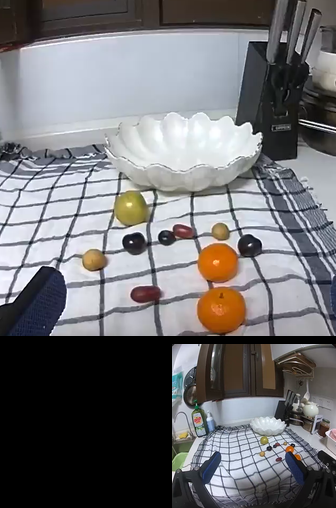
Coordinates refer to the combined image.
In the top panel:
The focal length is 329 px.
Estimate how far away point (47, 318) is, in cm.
9.1
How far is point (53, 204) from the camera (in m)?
0.504
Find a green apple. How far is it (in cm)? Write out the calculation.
Pixel: (131, 208)
Edges: (114, 213), (146, 203)
Apparent size = √((146 - 114)² + (213 - 203)²) = 34 px
Physical size ≈ 4.7 cm
Distance from the camera = focal length · physical size / apparent size = 329 · 4.7 / 34 = 45.5 cm
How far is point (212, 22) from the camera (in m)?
0.755
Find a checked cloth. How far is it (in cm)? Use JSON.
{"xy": [66, 199], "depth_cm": 51.8}
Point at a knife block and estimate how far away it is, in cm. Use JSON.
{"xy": [273, 104], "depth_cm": 61.4}
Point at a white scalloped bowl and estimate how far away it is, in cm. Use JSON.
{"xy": [189, 146], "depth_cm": 68.7}
